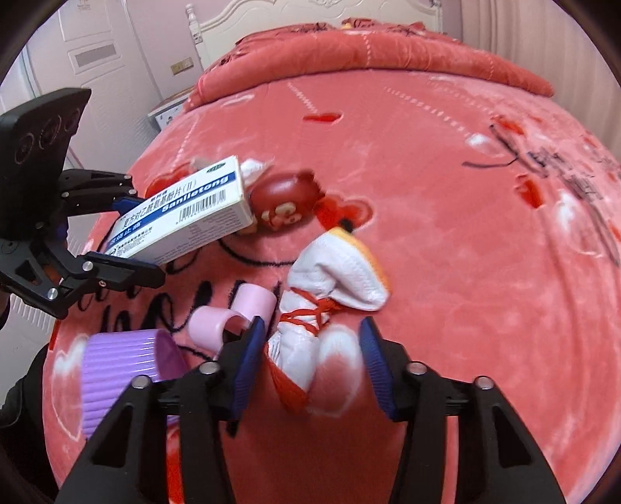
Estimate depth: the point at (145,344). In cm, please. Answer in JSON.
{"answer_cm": 9.4}

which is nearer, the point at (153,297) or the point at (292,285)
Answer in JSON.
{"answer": "point at (292,285)"}

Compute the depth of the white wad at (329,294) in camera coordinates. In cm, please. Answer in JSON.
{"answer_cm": 12.2}

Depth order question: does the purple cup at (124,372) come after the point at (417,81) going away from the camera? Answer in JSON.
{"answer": false}

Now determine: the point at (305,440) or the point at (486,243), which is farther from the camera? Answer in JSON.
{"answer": "point at (486,243)"}

